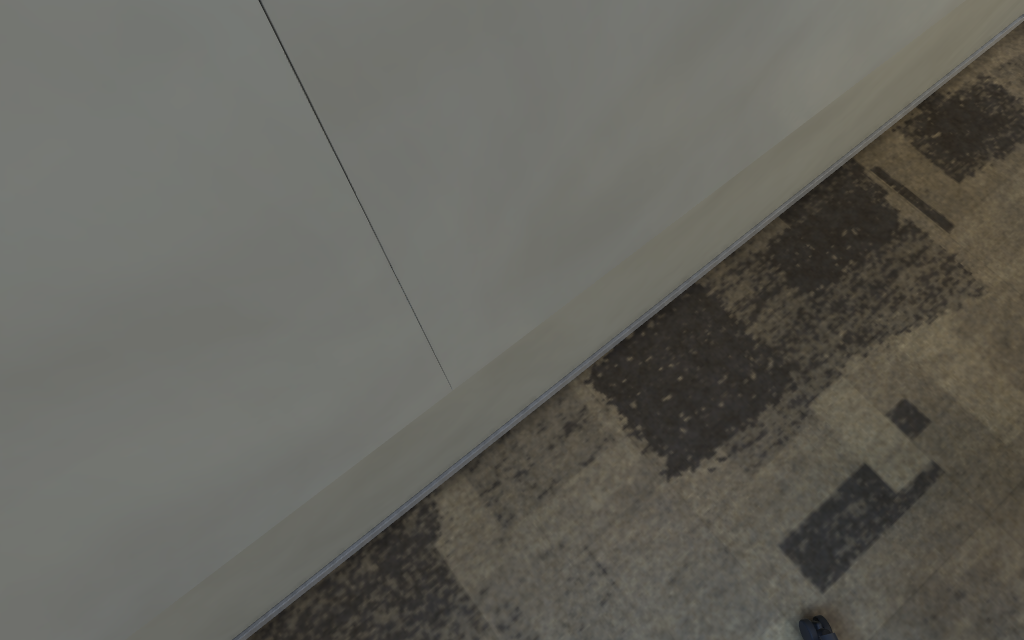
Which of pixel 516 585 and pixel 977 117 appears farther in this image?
pixel 977 117

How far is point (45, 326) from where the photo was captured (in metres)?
0.297

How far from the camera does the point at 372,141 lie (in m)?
0.349

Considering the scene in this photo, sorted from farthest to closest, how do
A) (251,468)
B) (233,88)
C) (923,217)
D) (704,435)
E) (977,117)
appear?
(977,117), (923,217), (704,435), (251,468), (233,88)

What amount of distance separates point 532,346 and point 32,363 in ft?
2.581

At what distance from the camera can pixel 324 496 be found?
0.921 meters

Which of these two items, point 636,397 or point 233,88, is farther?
point 636,397

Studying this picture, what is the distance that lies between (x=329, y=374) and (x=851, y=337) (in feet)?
4.526

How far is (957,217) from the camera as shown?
1.602 meters

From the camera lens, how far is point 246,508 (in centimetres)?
65.4

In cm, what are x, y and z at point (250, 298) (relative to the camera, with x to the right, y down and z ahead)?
(-16.6, -1.4, 38.5)

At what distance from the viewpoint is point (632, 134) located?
571 mm

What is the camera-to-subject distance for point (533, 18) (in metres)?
0.358

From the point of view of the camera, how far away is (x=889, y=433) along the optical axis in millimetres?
1405

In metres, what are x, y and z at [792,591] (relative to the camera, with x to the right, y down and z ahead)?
(0.597, 0.578, 1.293)

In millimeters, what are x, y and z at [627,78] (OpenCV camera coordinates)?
(92, -193, 485)

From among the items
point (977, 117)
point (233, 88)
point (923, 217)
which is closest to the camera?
point (233, 88)

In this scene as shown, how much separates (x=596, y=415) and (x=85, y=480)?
3.757 feet

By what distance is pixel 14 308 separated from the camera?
278 mm

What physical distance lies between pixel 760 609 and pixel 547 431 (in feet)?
1.910

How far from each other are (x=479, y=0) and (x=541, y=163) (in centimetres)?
18.8

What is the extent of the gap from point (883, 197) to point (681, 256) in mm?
764

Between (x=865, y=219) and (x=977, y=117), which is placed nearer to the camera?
(x=865, y=219)
